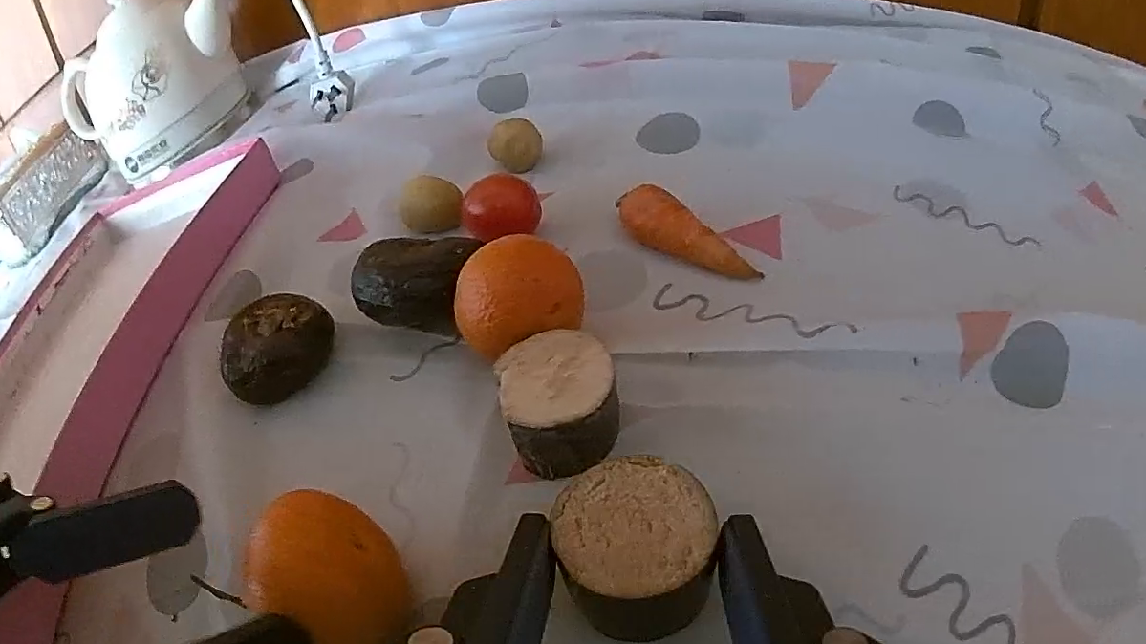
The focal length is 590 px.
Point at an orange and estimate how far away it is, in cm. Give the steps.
Pixel: (517, 290)
Edges: (455, 315), (576, 268)
Span in the image = √((576 - 455)² + (315 - 268)²) = 130 px
Physical span ≈ 3.8 cm
Depth = focal length × physical span / span in the image = 590 × 3.8 / 130 = 17.2 cm
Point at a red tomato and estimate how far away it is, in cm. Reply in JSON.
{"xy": [502, 204], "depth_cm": 20.8}
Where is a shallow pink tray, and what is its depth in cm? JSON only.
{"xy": [140, 330], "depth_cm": 18.1}
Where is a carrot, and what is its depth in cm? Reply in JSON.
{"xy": [656, 217], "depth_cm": 20.4}
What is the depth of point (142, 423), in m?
0.18
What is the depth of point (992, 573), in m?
0.12
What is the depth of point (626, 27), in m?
0.35
